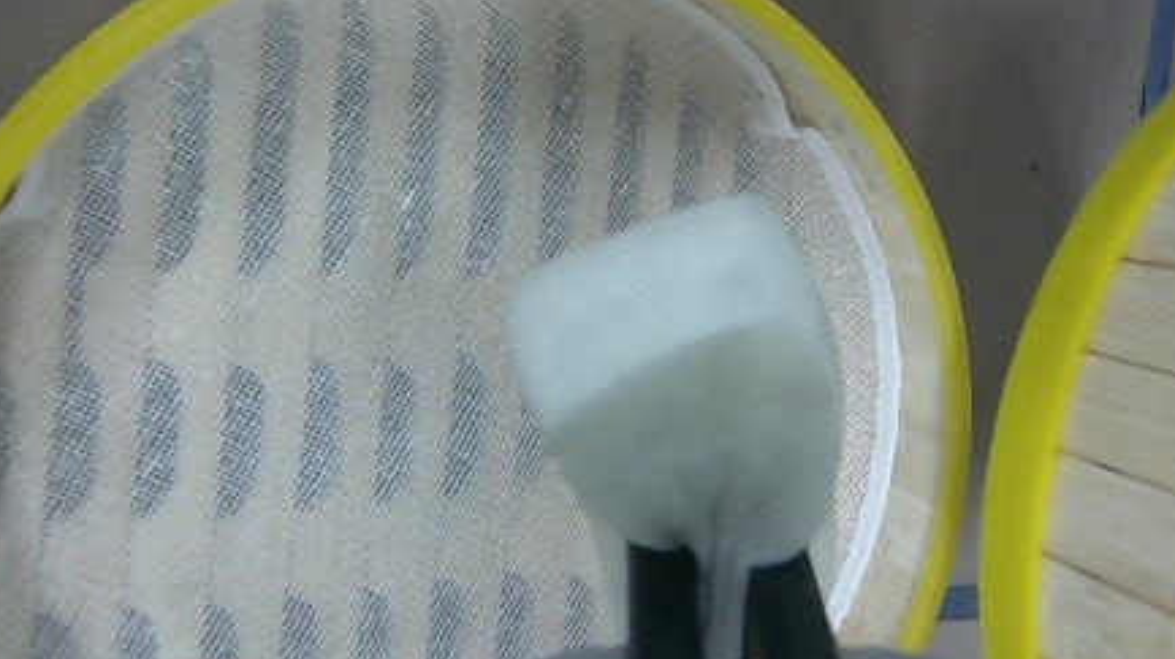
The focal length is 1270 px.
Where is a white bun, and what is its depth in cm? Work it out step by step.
Pixel: (677, 343)
Opposite edges: (591, 516), (846, 389)
Apparent size = √((846 − 591)² + (516 − 389)²) = 285 px
Physical size ≈ 3.6 cm
Depth = focal length × physical size ÷ apparent size = 1270 × 3.6 ÷ 285 = 16.0 cm
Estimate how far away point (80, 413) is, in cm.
25.6
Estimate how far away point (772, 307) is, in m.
0.16
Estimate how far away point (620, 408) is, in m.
0.16
